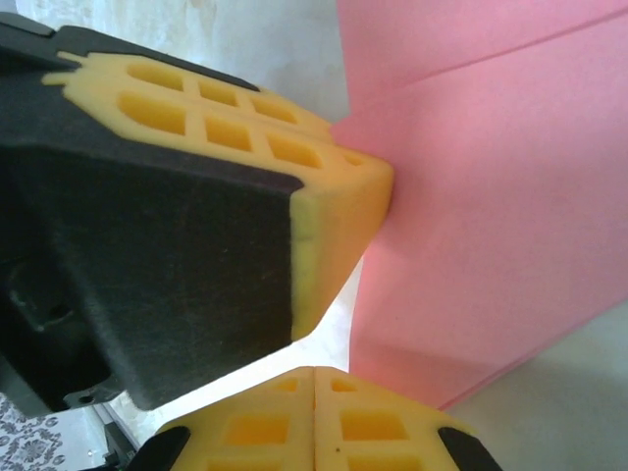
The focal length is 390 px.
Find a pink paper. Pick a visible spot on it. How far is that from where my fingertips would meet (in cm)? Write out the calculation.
Where the fingertips would meet: pixel (317, 385), depth: about 9.3 cm
Pink paper: pixel (497, 252), depth: about 7.5 cm
Forward = object depth - fingertip depth = 7.5 - 9.3 = -1.8 cm
Right of the fingertips: about 3.5 cm
Down from the fingertips: about -3.3 cm
Total distance = sqrt(forward^2 + right^2 + down^2) = sqrt((-1.8)^2 + 3.5^2 + (-3.3)^2) = 5.1 cm
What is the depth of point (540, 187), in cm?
6.8
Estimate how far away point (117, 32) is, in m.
0.22
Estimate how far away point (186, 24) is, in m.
0.16
